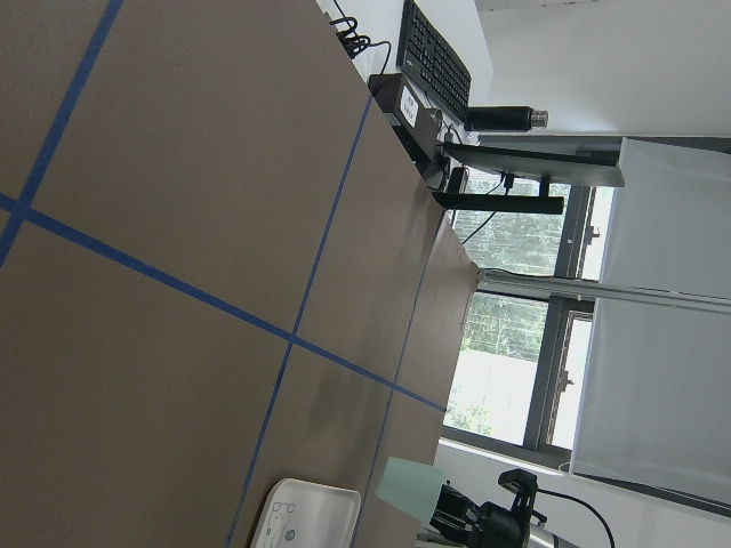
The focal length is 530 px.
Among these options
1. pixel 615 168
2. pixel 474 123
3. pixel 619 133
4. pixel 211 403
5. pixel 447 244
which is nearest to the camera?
pixel 211 403

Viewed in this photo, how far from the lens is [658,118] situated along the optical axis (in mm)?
2578

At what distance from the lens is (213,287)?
57.6 cm

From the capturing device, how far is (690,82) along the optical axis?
2.29 metres

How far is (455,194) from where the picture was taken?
125.3cm

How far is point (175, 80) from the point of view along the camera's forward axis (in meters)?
0.50

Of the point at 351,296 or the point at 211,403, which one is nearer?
the point at 211,403

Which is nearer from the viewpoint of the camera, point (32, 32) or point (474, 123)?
point (32, 32)

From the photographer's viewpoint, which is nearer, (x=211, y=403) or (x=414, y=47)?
(x=211, y=403)

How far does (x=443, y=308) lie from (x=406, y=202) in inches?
14.38

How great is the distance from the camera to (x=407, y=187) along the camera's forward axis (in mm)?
987

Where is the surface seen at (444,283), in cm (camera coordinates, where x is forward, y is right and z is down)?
(124.8, 18.7, 1.8)

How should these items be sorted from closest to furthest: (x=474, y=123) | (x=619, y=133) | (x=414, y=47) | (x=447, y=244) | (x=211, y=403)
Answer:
(x=211, y=403) → (x=414, y=47) → (x=447, y=244) → (x=474, y=123) → (x=619, y=133)

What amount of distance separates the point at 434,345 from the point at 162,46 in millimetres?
916

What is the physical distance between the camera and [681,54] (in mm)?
2161

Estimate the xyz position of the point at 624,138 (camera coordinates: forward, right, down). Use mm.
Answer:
(2821, 1377, -734)

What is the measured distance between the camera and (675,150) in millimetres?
2694

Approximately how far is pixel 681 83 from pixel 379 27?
1.92 m

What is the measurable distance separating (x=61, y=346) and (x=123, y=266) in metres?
0.09

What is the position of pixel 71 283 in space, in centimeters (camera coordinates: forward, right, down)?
(43.2, -24.0, 0.6)

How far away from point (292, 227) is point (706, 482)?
2.32 metres

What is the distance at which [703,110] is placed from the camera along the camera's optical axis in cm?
243.7

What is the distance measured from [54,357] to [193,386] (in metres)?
0.17
